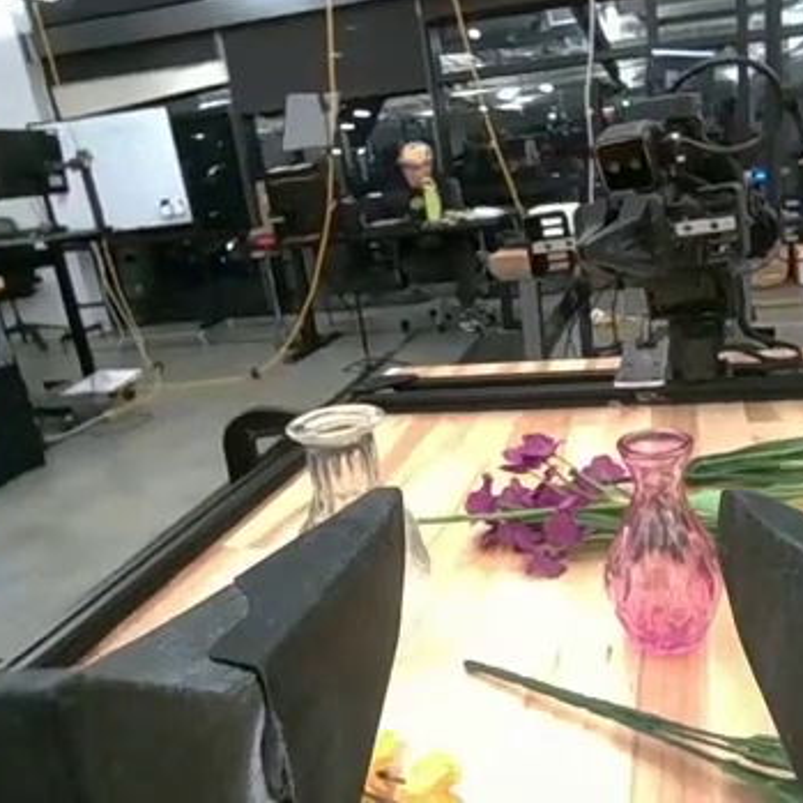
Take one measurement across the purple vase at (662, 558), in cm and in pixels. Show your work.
Actual size ≈ 11.5 cm
Opposite edges: (662, 431), (662, 652)
Apparent size = 652 - 431 = 221 px
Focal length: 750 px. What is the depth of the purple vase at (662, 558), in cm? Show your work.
Depth = focal length * actual size / apparent size = 750 * 11.5 / 221 = 39.0 cm
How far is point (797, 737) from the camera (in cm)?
8.4
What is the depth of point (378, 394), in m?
0.850
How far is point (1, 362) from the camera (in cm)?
338.6
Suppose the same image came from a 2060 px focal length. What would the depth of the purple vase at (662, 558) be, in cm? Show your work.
Depth = focal length * actual size / apparent size = 2060 * 11.5 / 221 = 107.2 cm
